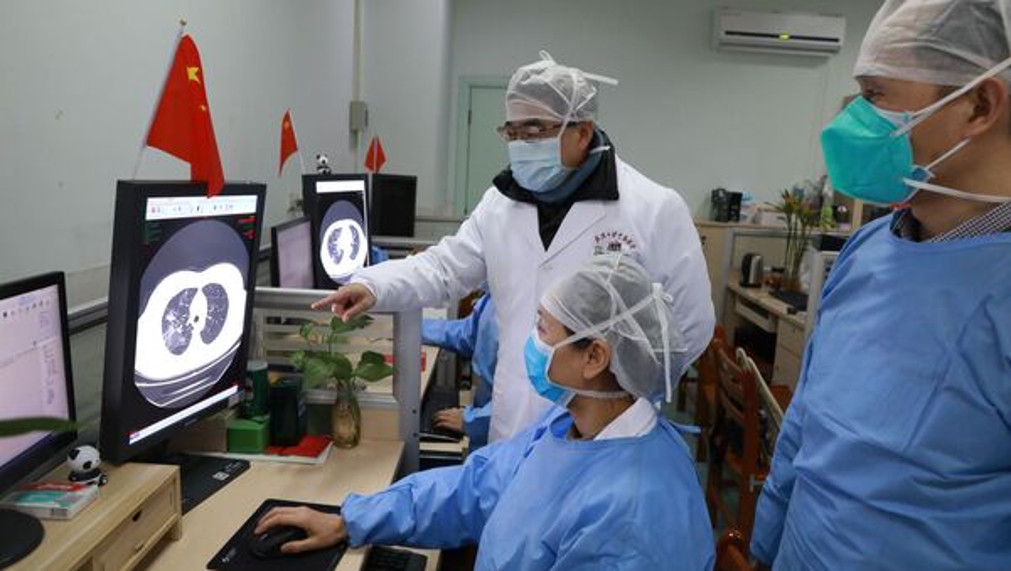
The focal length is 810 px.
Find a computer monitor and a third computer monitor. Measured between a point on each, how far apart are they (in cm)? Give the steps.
Computer monitor: pixel (176, 309), depth ≈ 153.8 cm
Third computer monitor: pixel (337, 226), depth ≈ 265.3 cm
Difference across the image ≈ 25.1 cm
Depth difference = 265.3 - 153.8 = 111.5 cm
Straight-line distance = √(difference across the image² + depth difference²) = √(25.1² + 111.5²) = 114.3 cm
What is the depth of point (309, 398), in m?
1.896
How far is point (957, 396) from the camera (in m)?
1.235
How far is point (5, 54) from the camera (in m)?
1.604
